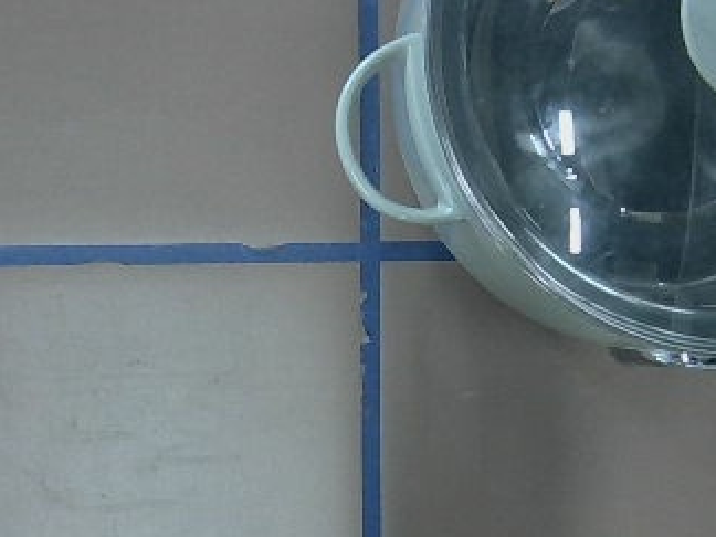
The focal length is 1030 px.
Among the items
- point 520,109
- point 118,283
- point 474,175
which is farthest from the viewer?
point 118,283

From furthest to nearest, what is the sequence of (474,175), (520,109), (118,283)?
1. (118,283)
2. (520,109)
3. (474,175)

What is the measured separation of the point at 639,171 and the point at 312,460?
213 millimetres

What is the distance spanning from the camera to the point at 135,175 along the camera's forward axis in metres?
0.517

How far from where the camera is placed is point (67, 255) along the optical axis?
0.513 meters

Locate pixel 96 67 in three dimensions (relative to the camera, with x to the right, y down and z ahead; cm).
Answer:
(-12.7, -9.7, 51.5)

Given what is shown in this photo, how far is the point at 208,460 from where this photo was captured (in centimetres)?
52.1

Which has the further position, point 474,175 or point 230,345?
point 230,345

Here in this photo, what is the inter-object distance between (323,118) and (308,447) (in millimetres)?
165

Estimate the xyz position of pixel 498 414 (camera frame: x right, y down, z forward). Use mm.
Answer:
(72, 75, 524)

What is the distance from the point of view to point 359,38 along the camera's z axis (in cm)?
51.8

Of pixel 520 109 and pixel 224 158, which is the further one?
pixel 224 158

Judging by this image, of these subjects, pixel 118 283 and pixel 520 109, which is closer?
pixel 520 109

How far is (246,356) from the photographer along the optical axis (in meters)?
0.520

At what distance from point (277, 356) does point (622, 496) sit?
0.192 m

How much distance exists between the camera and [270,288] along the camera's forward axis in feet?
1.706

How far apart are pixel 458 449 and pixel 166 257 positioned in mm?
176

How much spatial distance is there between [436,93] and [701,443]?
0.256m

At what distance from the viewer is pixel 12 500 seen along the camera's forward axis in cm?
51.9

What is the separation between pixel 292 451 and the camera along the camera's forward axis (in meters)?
0.522

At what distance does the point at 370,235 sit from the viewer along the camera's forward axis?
520mm

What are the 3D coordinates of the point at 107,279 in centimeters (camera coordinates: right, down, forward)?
(-12.5, 0.6, 51.7)

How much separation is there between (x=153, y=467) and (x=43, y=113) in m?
0.183
